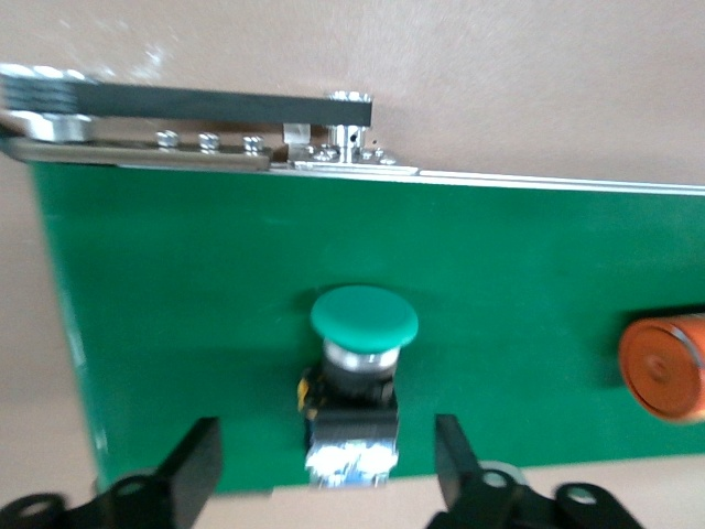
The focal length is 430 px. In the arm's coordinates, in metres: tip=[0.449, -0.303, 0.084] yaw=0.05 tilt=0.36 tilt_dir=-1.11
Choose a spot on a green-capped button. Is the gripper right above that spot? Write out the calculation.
Green-capped button: at (358, 380)
Where the gripper would land: (329, 430)
Offset right in the picture ≈ 0.013 m
Offset up in the picture ≈ 0.018 m
Picture right, in the arm's axes = (cos(yaw), sin(yaw)) = (cos(0.05), sin(0.05)) = (0.999, 0.050)
Picture up, in the arm's axes = (-sin(yaw), cos(yaw)) = (-0.050, 0.999)
Move = offset right × picture right + offset up × picture up = 0.013 × (0.999, 0.050) + 0.018 × (-0.050, 0.999) = (0.012, 0.019) m
New position = tip + move = (0.449, -0.303) + (0.012, 0.019) = (0.461, -0.284) m
Distance to move = √(0.012² + 0.019²) = 0.022 m
Lined up (within 0.02 m)? 0.022 ≥ 0.02, so no
